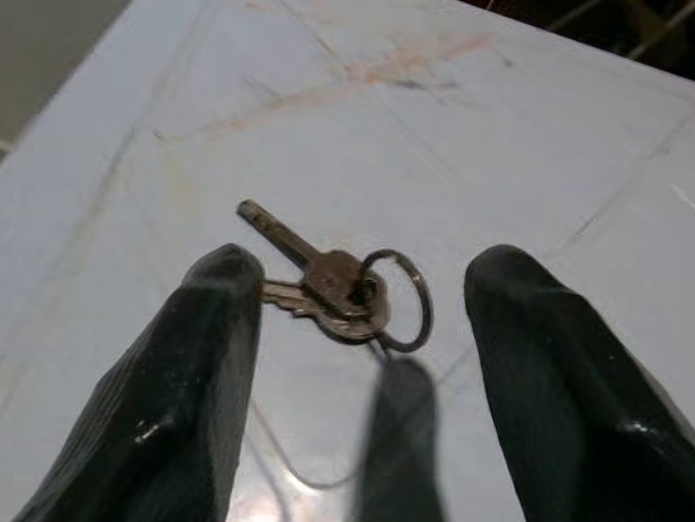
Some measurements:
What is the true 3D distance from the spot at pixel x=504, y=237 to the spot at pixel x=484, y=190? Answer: about 2.5 cm
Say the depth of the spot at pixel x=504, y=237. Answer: about 18.4 cm
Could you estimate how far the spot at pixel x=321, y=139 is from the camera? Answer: about 18.9 cm
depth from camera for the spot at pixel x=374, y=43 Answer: about 25.2 cm
